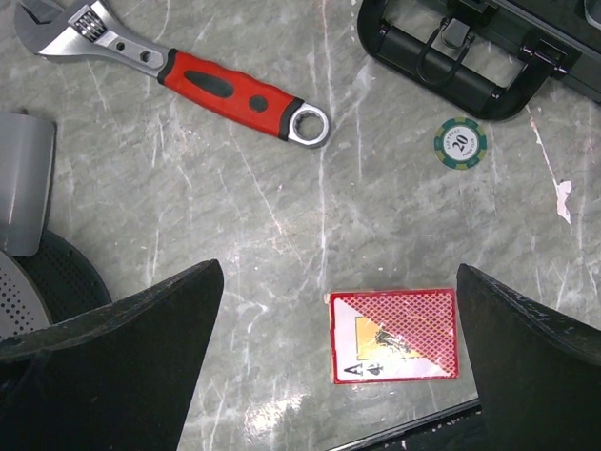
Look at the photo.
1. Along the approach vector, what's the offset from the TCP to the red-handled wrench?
19.2 cm
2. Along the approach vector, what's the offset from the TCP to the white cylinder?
13.4 cm
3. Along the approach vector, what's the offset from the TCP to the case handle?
19.4 cm
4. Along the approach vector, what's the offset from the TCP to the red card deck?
4.4 cm
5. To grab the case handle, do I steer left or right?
Right
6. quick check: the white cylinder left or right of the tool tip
Left
